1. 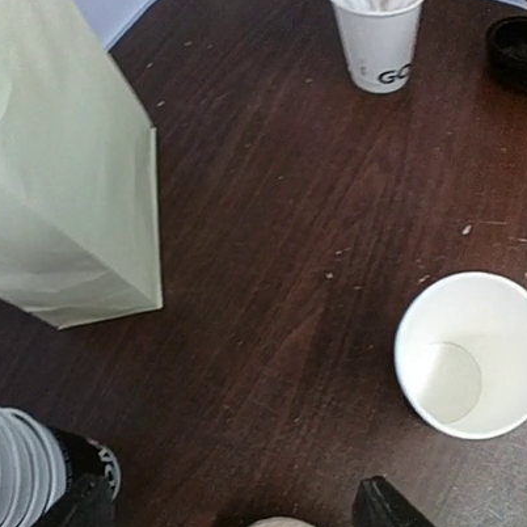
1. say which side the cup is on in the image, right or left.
right
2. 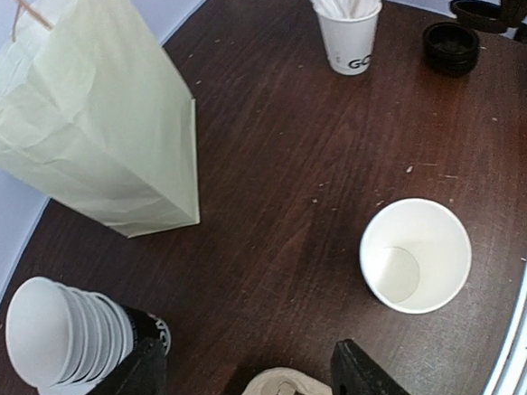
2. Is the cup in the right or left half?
right
